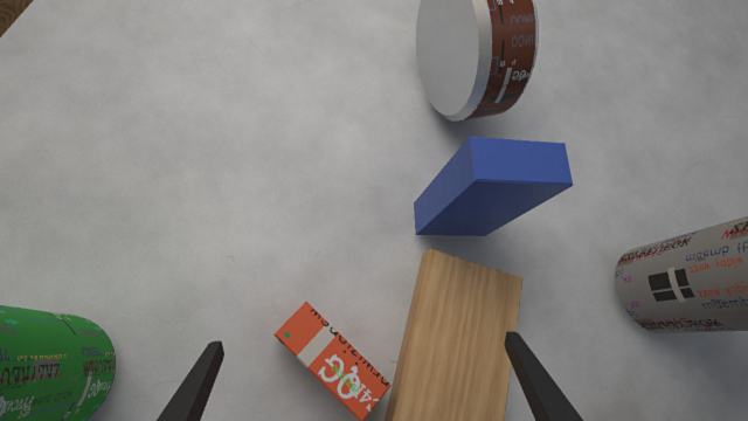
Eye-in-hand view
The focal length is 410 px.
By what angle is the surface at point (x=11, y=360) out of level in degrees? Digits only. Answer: 90
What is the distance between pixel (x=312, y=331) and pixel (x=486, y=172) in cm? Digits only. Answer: 10.2
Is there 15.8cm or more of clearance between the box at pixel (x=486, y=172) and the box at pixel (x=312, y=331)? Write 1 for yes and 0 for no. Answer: 0
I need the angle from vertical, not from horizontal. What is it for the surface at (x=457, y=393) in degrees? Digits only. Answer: 90
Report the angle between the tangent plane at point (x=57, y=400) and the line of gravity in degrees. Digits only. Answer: 0
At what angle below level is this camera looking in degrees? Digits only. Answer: 69
